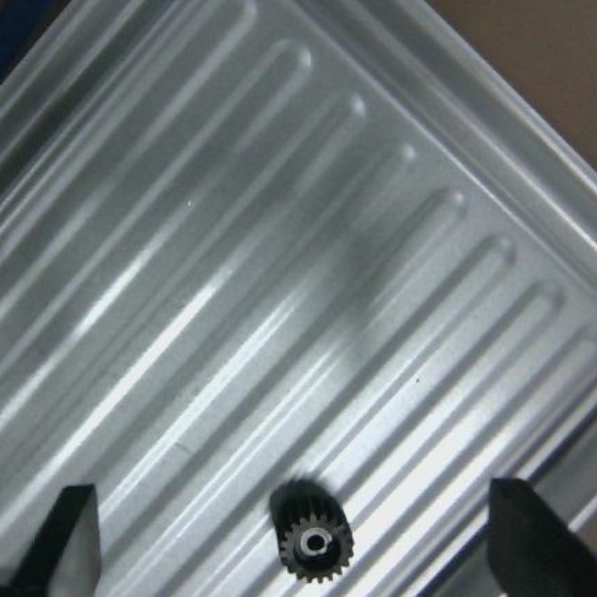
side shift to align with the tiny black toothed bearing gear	right: 9mm
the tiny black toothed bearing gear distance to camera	185mm
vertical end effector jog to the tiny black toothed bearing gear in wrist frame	down: 23mm
